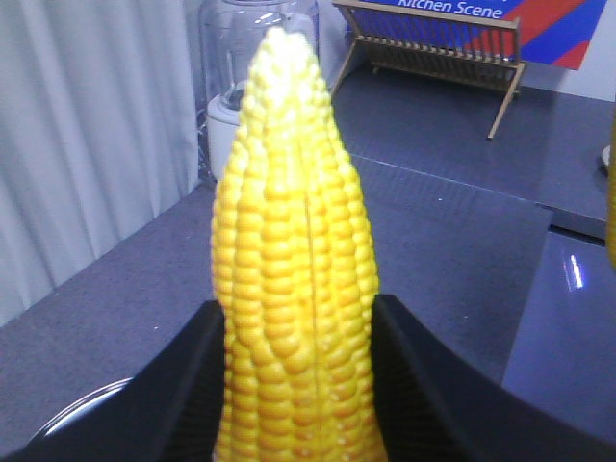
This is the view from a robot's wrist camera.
Would you say the corn cob @ x=294, y=221 is behind the dish rack @ x=438, y=49, depth-wise, from the camera's view?
A. Yes
B. No
B
So which is further, point x=468, y=55 or point x=356, y=365?
A. point x=356, y=365
B. point x=468, y=55
B
Find the distance between point x=530, y=157 and the camera.
A. 40.8 inches
B. 25.4 inches
C. 15.8 inches
D. 65.6 inches
A
In this photo, does point x=194, y=423 lie less than 1.3 inches from the point the shot was taken from?
A. Yes
B. No
B
Depth of point x=485, y=89 from the viewer?
A. 50.9 inches
B. 27.2 inches
A
Tell me the distance between the camera and point x=158, y=163.
A. 50.4 inches
B. 31.9 inches
B
